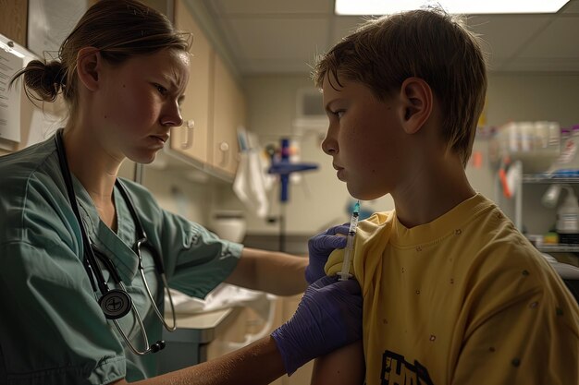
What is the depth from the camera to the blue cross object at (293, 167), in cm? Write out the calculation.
Opposite edges: (315, 163), (279, 202)
Physical size across the line of sight ≈ 25.8 cm
Size in pixels = sqrt((315 - 279)^2 + (202 - 163)^2) = 53 px
Focal length ≈ 400 px
Depth = focal length * physical size / size in pixels = 400 * 25.8 / 53 = 194.7 cm
